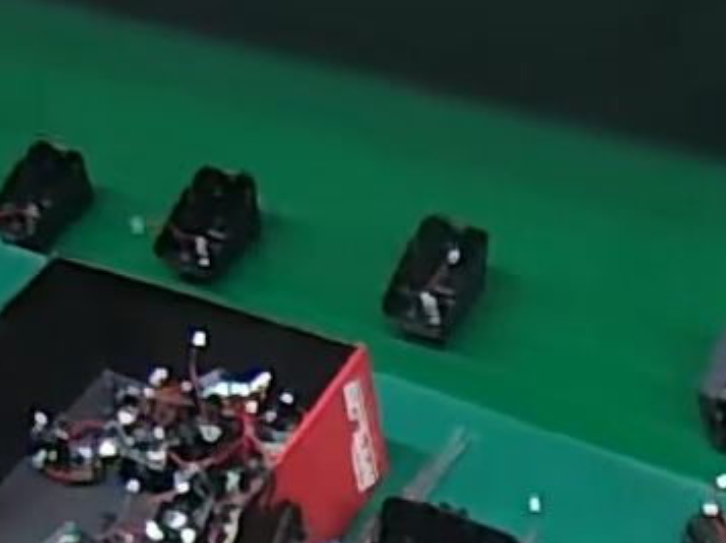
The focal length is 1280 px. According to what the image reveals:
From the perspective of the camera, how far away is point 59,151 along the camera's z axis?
0.81 m

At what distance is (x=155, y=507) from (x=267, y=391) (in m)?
0.08

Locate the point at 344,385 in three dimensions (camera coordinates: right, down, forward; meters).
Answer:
(-0.008, 0.052, 0.582)

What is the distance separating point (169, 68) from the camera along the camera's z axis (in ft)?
3.04

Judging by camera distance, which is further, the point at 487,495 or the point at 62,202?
the point at 62,202

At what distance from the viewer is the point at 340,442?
0.59 m

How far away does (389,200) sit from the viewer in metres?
0.79

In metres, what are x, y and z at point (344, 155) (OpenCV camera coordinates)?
(-0.011, -0.074, 0.832)

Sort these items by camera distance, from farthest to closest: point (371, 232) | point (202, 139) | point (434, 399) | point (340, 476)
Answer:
1. point (202, 139)
2. point (371, 232)
3. point (434, 399)
4. point (340, 476)

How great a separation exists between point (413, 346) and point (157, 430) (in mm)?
144

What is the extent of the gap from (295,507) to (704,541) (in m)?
0.19

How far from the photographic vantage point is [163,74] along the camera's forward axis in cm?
92.1

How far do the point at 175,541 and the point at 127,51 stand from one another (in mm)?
461

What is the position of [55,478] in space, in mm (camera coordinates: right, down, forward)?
(-154, 105, 653)

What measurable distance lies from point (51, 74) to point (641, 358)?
48.0 centimetres

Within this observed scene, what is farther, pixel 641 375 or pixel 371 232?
pixel 371 232

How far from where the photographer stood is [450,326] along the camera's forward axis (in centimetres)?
70.1

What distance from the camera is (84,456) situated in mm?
653

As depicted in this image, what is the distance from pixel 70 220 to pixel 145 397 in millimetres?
201

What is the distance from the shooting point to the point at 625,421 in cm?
64.2

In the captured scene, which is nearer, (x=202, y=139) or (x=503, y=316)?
(x=503, y=316)

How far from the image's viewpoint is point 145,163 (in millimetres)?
838

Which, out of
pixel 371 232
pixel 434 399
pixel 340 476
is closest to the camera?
pixel 340 476
